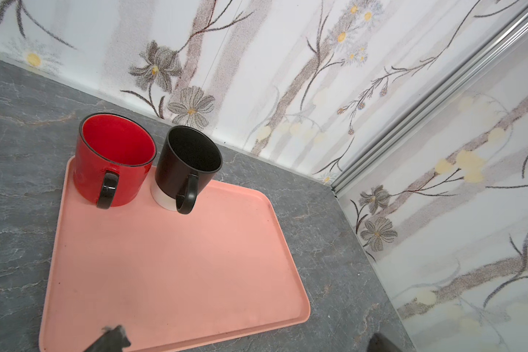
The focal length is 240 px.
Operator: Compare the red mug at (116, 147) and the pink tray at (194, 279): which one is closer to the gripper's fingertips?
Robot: the pink tray
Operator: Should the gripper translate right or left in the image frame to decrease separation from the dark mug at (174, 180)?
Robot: left
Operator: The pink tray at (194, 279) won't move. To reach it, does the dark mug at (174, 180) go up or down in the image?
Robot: down
